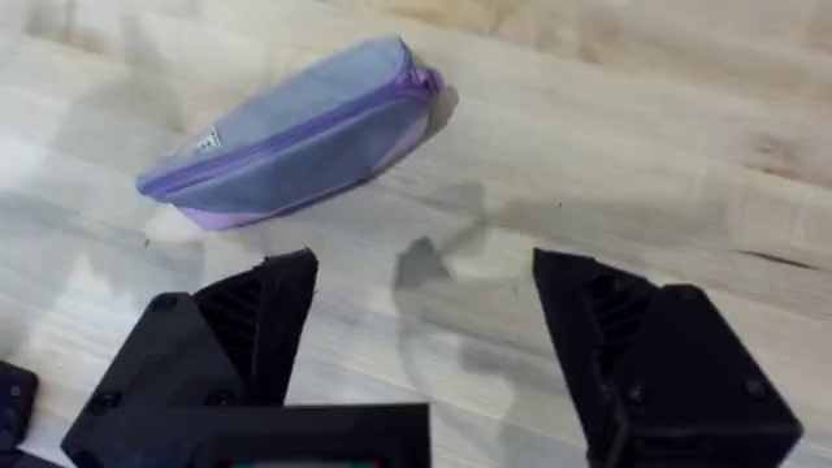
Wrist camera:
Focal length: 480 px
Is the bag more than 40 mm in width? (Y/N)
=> Y
